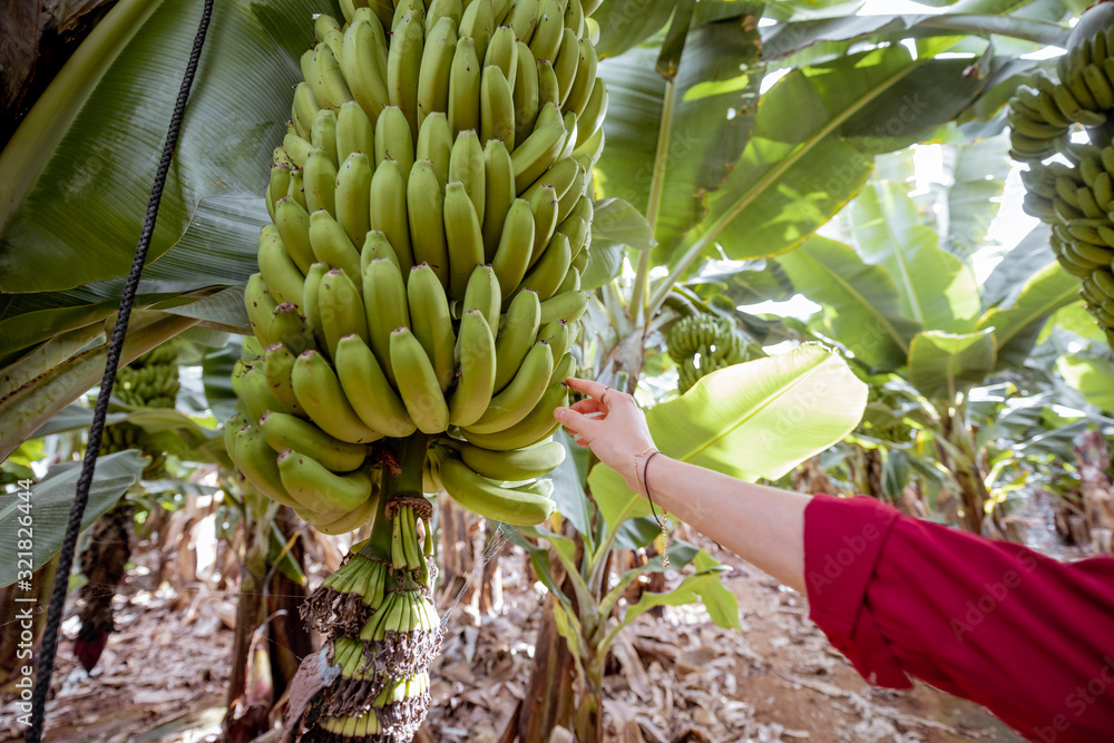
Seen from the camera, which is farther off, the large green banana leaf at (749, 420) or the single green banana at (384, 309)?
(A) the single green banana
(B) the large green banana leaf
(B)
